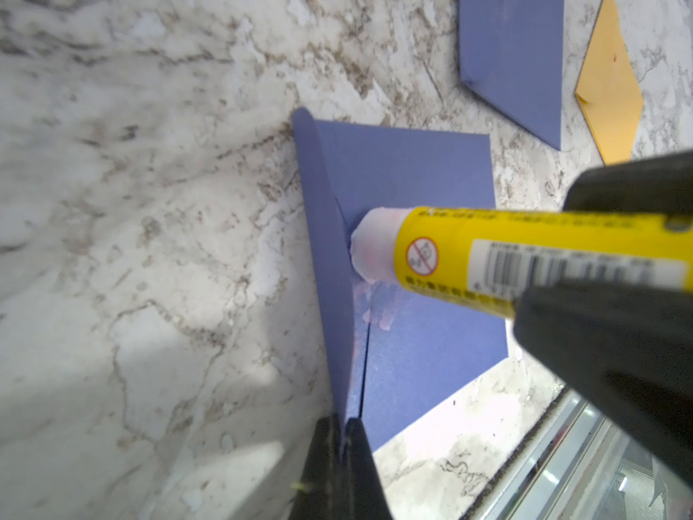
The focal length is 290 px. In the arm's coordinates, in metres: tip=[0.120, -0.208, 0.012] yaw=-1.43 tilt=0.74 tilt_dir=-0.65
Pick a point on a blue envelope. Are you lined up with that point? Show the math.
Blue envelope: pixel (411, 345)
Spot straight below the gripper: (328, 425)
Offset right in the picture ≈ 0.037 m
Offset up in the picture ≈ 0.021 m
Picture right, in the arm's axes = (cos(yaw), sin(yaw)) = (cos(-1.43), sin(-1.43)) = (0.140, -0.990)
Picture up, in the arm's axes = (-sin(yaw), cos(yaw)) = (0.990, 0.140)
Move = offset right × picture right + offset up × picture up = 0.037 × (0.140, -0.990) + 0.021 × (0.990, 0.140) = (0.026, -0.034) m
Goal = tip + move = (0.120, -0.208) + (0.026, -0.034) = (0.146, -0.242) m
Length of the move = √(0.026² + (-0.034)²) = 0.043 m
Lined up (within 0.02 m)? 0.043 ≥ 0.02, so no
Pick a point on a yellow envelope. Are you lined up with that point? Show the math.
Yellow envelope: pixel (607, 91)
Spot straight below the gripper: (328, 425)
Offset right in the picture ≈ 0.262 m
Offset up in the picture ≈ 0.186 m
Picture right, in the arm's axes = (cos(yaw), sin(yaw)) = (cos(-1.43), sin(-1.43)) = (0.140, -0.990)
Picture up, in the arm's axes = (-sin(yaw), cos(yaw)) = (0.990, 0.140)
Move = offset right × picture right + offset up × picture up = 0.262 × (0.140, -0.990) + 0.186 × (0.990, 0.140) = (0.221, -0.233) m
Goal = tip + move = (0.120, -0.208) + (0.221, -0.233) = (0.341, -0.441) m
Length of the move = √(0.221² + (-0.233)²) = 0.321 m
Lined up (within 0.02 m)? 0.321 ≥ 0.02, so no
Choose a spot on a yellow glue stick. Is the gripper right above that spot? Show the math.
Yellow glue stick: pixel (466, 257)
Spot straight below the gripper: (328, 425)
Offset right in the picture ≈ 0.007 m
Offset up in the picture ≈ 0.051 m
Picture right, in the arm's axes = (cos(yaw), sin(yaw)) = (cos(-1.43), sin(-1.43)) = (0.140, -0.990)
Picture up, in the arm's axes = (-sin(yaw), cos(yaw)) = (0.990, 0.140)
Move = offset right × picture right + offset up × picture up = 0.007 × (0.140, -0.990) + 0.051 × (0.990, 0.140) = (0.051, 0.000) m
Goal = tip + move = (0.120, -0.208) + (0.051, 0.000) = (0.171, -0.208) m
Length of the move = √(0.051² + 0.000²) = 0.051 m
Lined up (within 0.02 m)? 0.051 ≥ 0.02, so no
